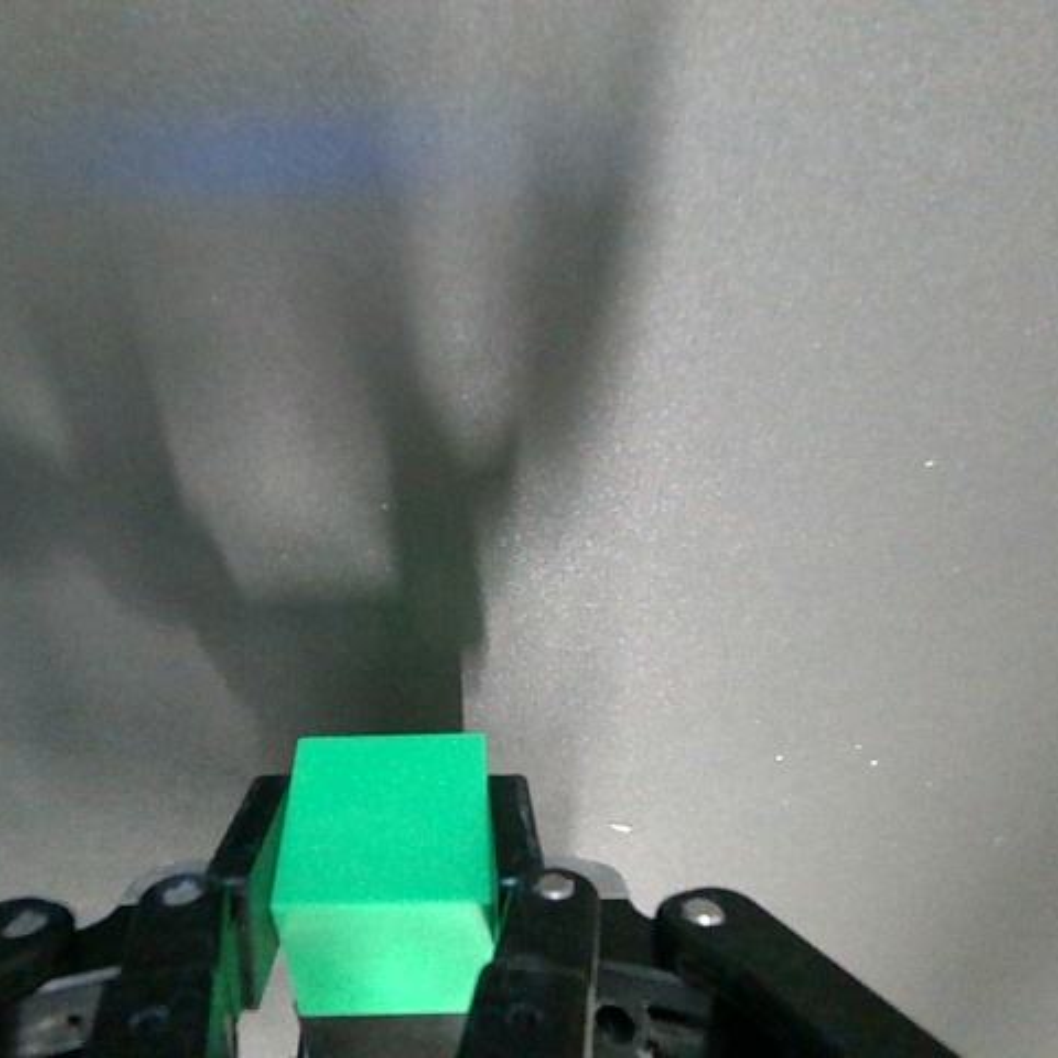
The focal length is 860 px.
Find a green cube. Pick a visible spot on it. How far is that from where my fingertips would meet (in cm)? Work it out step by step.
Where the fingertips would meet: at (391, 861), depth ≈ 16.4 cm
Green cube: at (386, 876), depth ≈ 13.2 cm
Ahead = object depth − fingertip depth = 13.2 − 16.4 = -3.2 cm
Right of the fingertips ≈ 0.1 cm
Down from the fingertips ≈ -1.0 cm
Straight-line distance = √(ahead² + right² + down²) = √((-3.2)² + 0.1² + (-1.0)²) = 3.4 cm
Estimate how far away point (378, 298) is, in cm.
12.6
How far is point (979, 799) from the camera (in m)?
0.197
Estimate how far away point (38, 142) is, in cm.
11.2
